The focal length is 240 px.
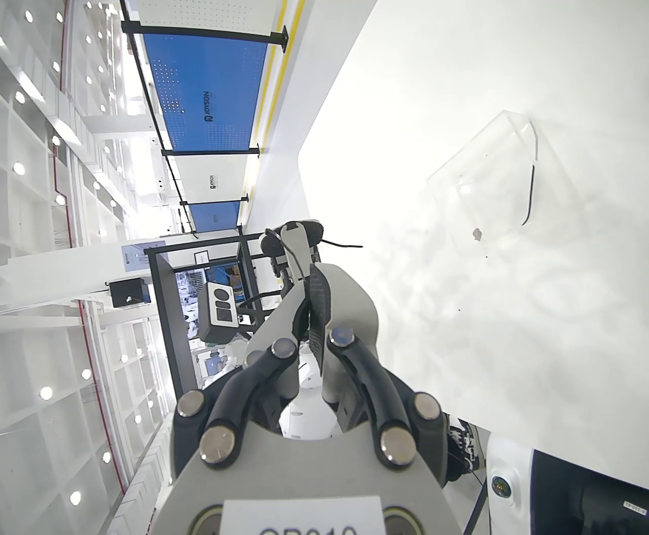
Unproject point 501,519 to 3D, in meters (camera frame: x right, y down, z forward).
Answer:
(0.410, 0.553, 0.466)

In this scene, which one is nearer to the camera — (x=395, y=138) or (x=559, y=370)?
(x=559, y=370)

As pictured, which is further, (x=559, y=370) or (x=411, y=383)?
(x=411, y=383)

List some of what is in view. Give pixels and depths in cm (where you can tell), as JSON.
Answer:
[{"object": "clear plastic tray", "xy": [487, 177]}, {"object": "zip tie", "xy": [346, 246]}, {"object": "curved black strip", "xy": [530, 194], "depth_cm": 20.9}]

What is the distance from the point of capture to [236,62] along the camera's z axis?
5.565 ft

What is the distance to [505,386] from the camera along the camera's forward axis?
0.263m

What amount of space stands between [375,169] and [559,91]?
257 millimetres

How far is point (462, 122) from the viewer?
252 millimetres

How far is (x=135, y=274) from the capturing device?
313.8cm

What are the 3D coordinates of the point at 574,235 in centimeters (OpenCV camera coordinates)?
(21.6, -2.5, 18.4)

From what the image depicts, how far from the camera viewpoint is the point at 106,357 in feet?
12.034

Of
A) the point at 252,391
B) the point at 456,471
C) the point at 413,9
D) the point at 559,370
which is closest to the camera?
the point at 252,391

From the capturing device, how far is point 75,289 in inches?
106.99

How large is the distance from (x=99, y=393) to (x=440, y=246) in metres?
5.080

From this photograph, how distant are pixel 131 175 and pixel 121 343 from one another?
3210mm

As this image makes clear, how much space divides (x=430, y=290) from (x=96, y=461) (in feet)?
16.402

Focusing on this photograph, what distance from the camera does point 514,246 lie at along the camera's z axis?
232 millimetres

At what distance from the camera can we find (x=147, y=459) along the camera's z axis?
3955 mm
